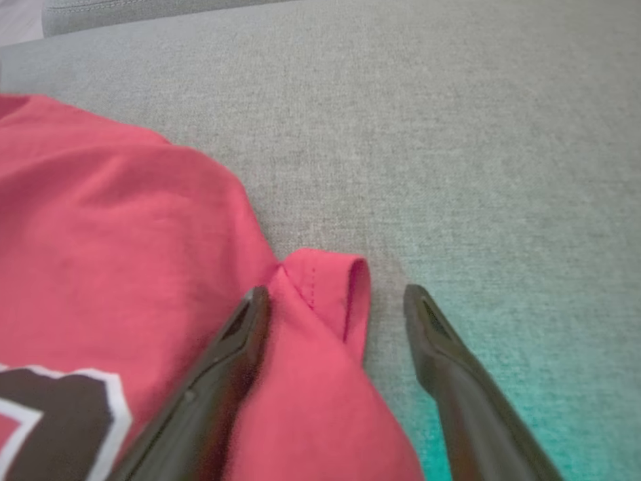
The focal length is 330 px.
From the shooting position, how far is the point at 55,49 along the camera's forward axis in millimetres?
253

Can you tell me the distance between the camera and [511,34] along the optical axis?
19.1cm

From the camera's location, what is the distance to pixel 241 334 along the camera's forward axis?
0.278ft

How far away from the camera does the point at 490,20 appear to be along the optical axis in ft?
0.663
